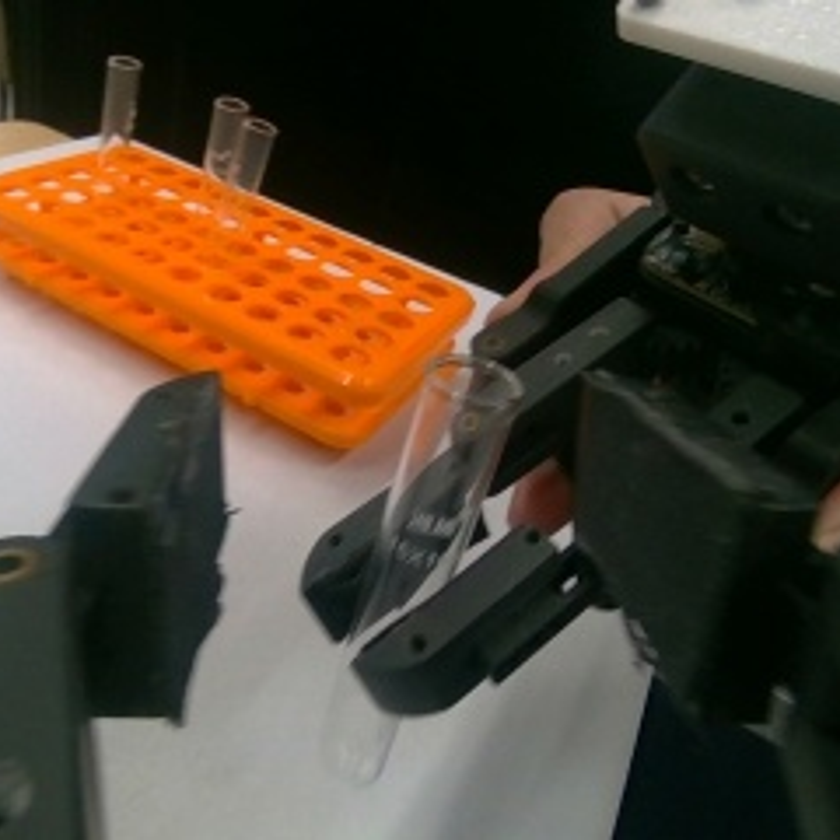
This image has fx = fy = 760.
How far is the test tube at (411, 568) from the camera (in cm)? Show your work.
Actual span ≈ 1.3 cm
Endpoints: (373, 555), (447, 580)
Span in the image = √((447 - 373)² + (580 - 555)²) = 78 px
Distance from the camera = focal length · actual span / span in the image = 760 · 1.3 / 78 = 12.7 cm
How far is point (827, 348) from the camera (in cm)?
13.1
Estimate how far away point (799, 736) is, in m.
0.07
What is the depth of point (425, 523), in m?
0.12
